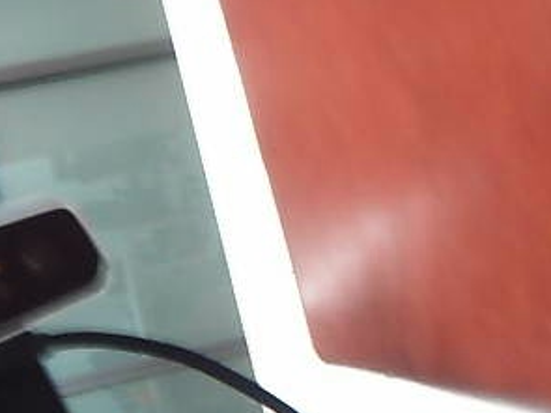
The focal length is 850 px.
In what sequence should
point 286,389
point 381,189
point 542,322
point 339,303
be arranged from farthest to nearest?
point 286,389 → point 339,303 → point 381,189 → point 542,322

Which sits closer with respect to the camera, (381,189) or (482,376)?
(482,376)

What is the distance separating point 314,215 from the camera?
23.4 cm

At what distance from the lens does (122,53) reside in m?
2.821

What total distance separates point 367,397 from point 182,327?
88.73 inches

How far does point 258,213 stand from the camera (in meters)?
0.570

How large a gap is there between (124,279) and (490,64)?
2.595 m

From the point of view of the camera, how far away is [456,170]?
0.448 feet

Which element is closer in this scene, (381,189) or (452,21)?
(452,21)

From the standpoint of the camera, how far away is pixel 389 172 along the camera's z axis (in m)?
0.166

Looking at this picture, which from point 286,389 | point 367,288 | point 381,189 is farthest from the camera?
point 286,389

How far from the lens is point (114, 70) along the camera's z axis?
280.7 centimetres

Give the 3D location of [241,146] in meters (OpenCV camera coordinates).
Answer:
(-0.023, -0.041, 0.577)

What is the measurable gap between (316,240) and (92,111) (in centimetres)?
263.0

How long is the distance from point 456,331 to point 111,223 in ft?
8.531

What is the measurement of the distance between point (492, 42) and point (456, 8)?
0.033 ft

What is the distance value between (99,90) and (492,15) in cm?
276.9

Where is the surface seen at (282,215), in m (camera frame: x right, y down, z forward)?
(0.002, 0.003, 0.279)

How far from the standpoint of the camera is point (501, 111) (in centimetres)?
11.8

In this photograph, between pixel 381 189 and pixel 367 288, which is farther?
pixel 367 288

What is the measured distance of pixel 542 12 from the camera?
104 mm

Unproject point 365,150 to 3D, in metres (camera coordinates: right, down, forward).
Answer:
(0.018, -0.012, 0.177)

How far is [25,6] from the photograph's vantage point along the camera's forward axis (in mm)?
2876
